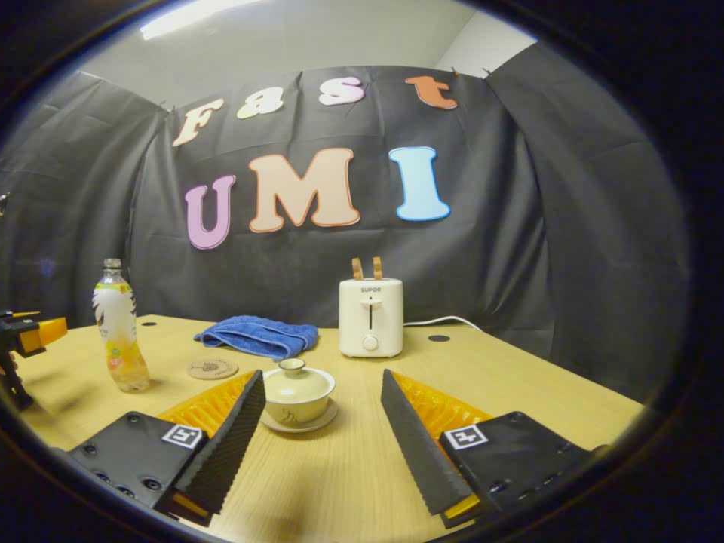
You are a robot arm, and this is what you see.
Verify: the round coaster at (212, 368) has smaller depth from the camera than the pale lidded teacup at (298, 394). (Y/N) N
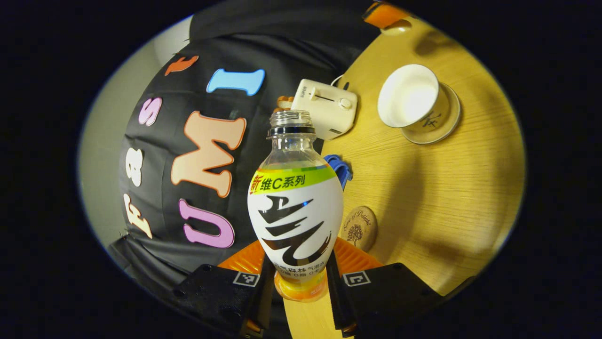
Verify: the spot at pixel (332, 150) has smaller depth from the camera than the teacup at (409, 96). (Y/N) N
